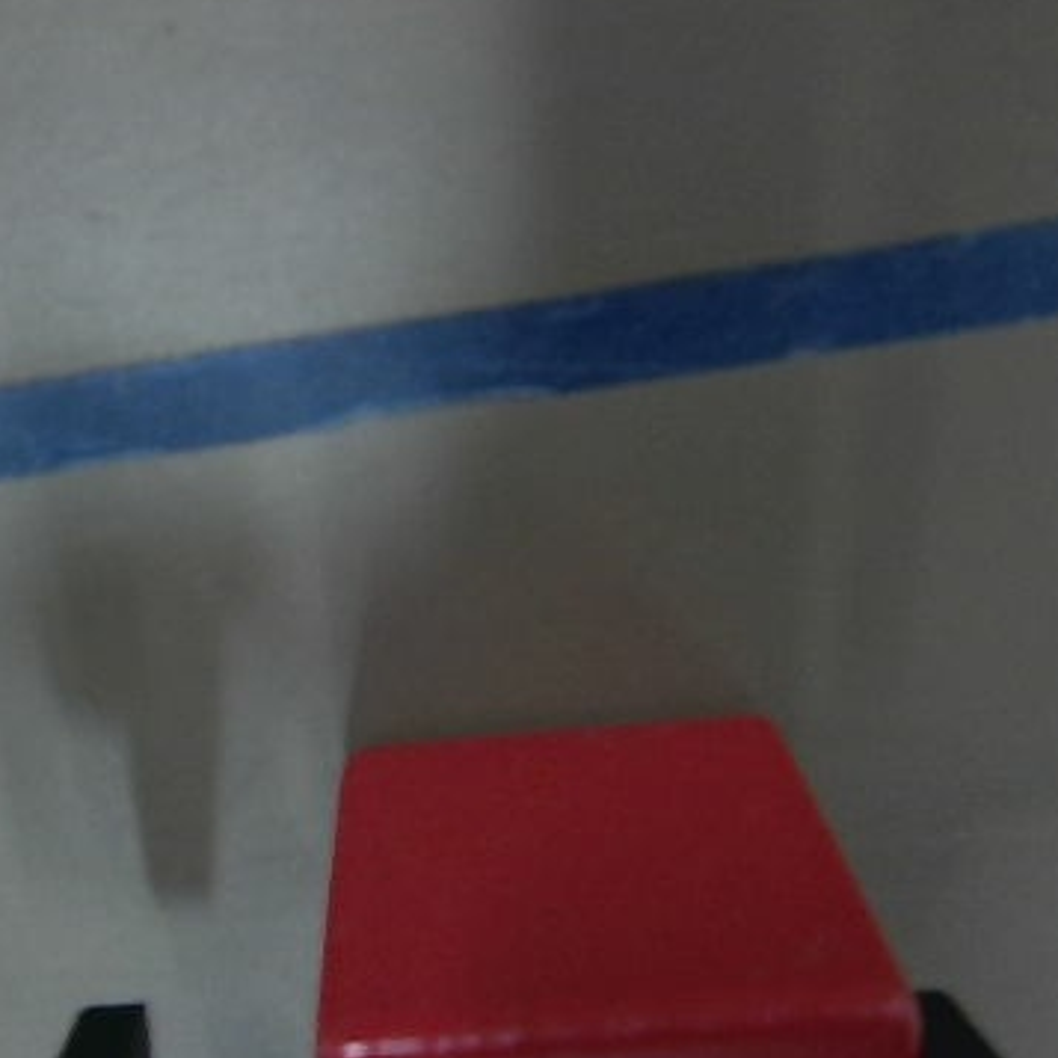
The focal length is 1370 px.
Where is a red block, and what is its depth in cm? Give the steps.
Location: (617, 1015)
Opposite edges: (324, 989), (905, 989)
Apparent size = 905 - 324 = 581 px
Real size ≈ 4.8 cm
Distance = focal length × real size / apparent size = 1370 × 4.8 / 581 = 11.3 cm
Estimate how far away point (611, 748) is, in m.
0.15
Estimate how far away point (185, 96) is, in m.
0.13
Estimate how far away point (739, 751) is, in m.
0.15
